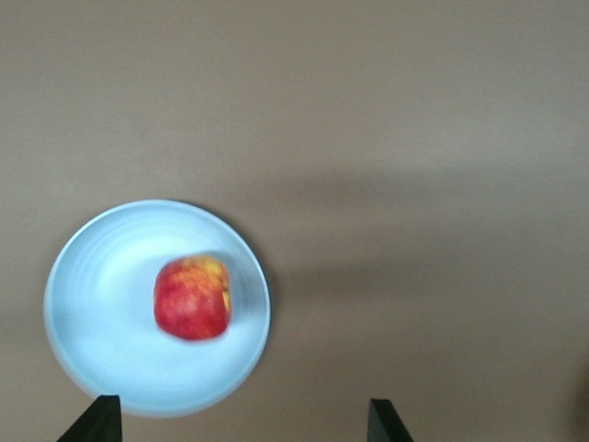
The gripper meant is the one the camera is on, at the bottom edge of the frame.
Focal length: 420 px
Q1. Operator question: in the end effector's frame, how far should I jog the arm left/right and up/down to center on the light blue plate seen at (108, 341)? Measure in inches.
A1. You'd move 5.7in to the left and 1.3in down.

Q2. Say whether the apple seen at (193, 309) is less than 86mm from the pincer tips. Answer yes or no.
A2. No.

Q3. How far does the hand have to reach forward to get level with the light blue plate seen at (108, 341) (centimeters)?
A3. Still 23.3cm.

